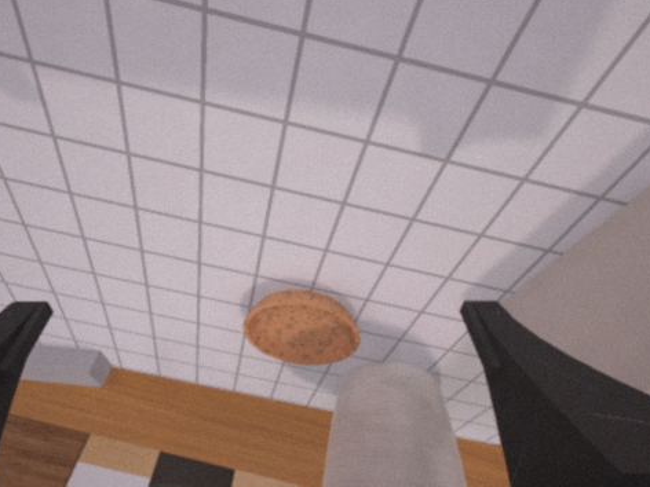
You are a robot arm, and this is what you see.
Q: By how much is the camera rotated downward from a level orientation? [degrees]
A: Around 44 deg
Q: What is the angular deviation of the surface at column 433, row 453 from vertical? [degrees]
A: Around 5 deg
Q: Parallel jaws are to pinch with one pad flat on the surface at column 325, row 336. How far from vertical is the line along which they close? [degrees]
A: Around 0 deg
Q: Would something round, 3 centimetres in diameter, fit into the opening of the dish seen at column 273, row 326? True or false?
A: True
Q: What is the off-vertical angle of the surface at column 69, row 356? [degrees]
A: Around 0 deg
